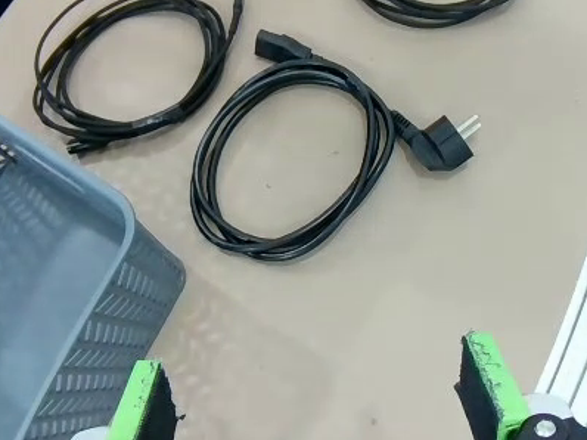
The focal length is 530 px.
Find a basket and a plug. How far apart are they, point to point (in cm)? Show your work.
Basket: at (9, 290), depth ≈ 38.3 cm
Plug: at (441, 149), depth ≈ 36.9 cm
Difference in the image plane ≈ 35.7 cm
Depth difference = 38.3 − 36.9 = 1.4 cm
Straight-line distance = √(difference in the image plane² + depth difference²) = √(35.7² + 1.4²) = 35.7 cm
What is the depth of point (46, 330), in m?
0.372
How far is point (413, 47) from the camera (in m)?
0.425
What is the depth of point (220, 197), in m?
0.398
